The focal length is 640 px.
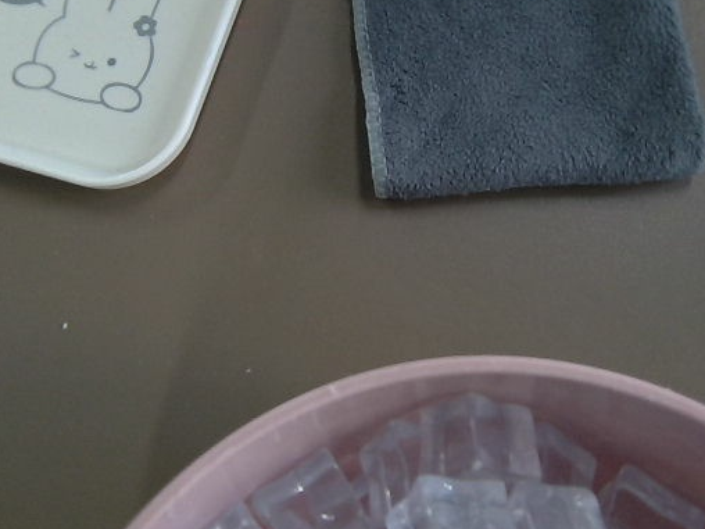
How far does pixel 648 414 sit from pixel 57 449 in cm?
20.6

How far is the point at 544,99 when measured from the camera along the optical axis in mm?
240

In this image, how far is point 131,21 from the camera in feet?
0.909

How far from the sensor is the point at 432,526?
0.161m

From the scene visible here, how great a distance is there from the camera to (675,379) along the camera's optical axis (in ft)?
0.736

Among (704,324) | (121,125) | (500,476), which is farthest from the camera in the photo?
(121,125)

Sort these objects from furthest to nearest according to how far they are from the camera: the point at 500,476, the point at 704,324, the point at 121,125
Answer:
the point at 121,125
the point at 704,324
the point at 500,476

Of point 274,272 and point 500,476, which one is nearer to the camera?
point 500,476

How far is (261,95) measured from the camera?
264 mm

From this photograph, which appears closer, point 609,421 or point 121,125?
point 609,421

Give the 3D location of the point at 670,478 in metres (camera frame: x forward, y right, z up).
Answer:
(0.172, 0.086, -0.058)

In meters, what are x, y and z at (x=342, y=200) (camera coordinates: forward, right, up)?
(0.252, -0.004, 0.025)

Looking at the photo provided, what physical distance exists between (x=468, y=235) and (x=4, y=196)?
0.190 meters

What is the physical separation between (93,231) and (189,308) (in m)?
0.052

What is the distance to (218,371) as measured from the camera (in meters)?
0.244

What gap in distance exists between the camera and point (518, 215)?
242mm

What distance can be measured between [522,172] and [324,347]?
98 mm

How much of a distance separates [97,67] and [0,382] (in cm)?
13.4

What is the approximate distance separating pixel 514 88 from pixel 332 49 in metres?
0.077

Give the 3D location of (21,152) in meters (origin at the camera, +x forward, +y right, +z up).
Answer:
(0.268, -0.136, 0.046)

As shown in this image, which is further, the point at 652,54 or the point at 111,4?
the point at 111,4

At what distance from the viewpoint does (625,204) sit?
23.8 centimetres

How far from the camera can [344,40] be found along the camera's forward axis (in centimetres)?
26.5
